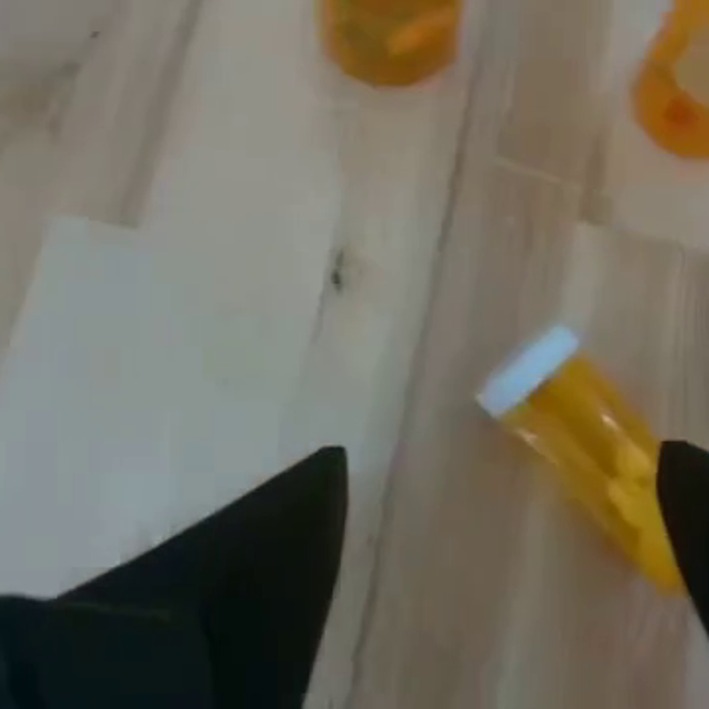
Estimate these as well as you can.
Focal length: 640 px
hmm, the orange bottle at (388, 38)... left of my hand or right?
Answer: Left
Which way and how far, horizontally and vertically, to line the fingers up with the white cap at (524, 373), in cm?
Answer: 1.0 cm to the right, then 0.1 cm up
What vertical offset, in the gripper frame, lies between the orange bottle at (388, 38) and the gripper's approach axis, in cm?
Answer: 7.7 cm up
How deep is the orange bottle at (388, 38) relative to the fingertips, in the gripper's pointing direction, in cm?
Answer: 7.9 cm
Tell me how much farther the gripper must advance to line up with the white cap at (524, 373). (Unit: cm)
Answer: 4.5 cm
